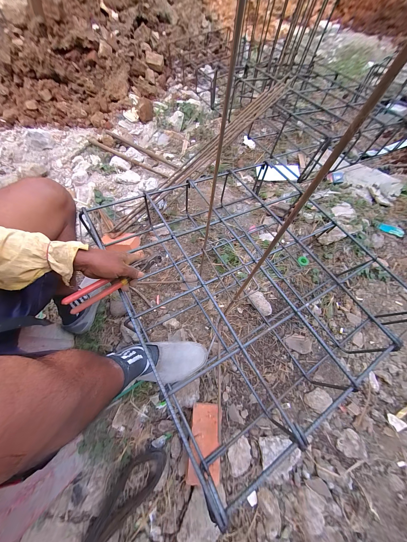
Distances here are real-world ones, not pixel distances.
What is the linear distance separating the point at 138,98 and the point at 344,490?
6.579 feet

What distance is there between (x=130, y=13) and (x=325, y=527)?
267.7 cm

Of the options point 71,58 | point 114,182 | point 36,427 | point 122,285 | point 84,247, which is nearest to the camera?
point 36,427

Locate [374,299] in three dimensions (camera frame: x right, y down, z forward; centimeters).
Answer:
(71.3, 11.9, 74.7)

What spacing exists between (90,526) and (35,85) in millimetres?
2080

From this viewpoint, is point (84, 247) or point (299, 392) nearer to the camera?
point (84, 247)

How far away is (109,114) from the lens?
3.742 ft

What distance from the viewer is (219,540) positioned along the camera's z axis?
447mm

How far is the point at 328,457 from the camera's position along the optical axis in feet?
1.687

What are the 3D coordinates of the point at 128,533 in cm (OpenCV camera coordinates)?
(-19.3, 68.0, 46.3)

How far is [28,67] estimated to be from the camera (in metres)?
1.102

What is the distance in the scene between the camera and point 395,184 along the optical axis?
3.336ft

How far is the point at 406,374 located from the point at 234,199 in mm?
941

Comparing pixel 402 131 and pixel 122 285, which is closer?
pixel 122 285

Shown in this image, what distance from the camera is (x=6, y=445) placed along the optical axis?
0.122 meters

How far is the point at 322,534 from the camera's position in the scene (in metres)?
0.439

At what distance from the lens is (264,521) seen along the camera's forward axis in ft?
1.517

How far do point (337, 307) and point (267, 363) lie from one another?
1.204 feet

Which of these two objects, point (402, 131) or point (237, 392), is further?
point (402, 131)

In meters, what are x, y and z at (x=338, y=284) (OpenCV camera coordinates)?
(0.403, 0.041, 0.534)

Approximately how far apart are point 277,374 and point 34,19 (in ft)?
7.949

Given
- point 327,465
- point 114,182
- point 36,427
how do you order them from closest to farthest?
point 36,427, point 327,465, point 114,182

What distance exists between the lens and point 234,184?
0.977 meters
